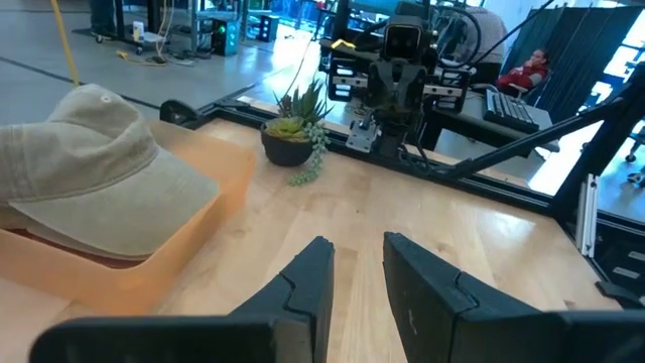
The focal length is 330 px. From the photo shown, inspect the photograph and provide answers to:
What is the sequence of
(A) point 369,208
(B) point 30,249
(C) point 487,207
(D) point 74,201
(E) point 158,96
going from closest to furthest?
(B) point 30,249, (D) point 74,201, (A) point 369,208, (C) point 487,207, (E) point 158,96

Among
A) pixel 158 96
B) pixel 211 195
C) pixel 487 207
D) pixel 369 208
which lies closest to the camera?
pixel 211 195

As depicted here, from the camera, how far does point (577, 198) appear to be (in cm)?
60.2

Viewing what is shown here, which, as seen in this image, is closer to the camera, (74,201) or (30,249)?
(30,249)

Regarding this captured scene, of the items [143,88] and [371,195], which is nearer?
[371,195]

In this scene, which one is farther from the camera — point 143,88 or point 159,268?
point 143,88

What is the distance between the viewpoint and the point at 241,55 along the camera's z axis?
4.956 meters

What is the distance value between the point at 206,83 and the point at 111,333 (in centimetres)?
390.9

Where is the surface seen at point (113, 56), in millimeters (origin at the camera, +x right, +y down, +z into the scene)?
(-2365, -1427, 3606)

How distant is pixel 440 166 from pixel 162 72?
145.49 inches

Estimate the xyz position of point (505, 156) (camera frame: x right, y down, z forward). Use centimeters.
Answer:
(33.7, -5.2, 60.7)

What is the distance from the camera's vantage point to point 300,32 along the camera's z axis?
5113 mm

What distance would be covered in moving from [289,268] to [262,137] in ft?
1.622

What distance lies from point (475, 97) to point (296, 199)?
3.184ft

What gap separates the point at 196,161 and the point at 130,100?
280.3 centimetres

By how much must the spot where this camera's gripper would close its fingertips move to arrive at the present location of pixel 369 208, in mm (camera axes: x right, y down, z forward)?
(60, 18, 410)

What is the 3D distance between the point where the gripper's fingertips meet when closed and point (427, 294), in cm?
4.2

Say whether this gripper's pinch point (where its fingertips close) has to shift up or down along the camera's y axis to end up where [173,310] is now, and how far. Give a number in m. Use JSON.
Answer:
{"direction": "down", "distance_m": 0.095}

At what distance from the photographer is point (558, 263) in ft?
1.661

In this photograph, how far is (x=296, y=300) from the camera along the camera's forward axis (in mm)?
62

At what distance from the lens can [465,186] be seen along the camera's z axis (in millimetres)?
650

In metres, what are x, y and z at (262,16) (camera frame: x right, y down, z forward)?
(-1.005, -2.696, 5.204)

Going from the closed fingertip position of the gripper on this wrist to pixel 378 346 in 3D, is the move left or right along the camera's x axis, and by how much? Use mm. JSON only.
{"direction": "right", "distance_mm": 41}

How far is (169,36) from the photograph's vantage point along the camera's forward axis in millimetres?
4259

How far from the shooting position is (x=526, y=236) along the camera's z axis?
55.4cm

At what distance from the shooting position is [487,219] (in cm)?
57.4

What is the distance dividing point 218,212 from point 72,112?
0.164m
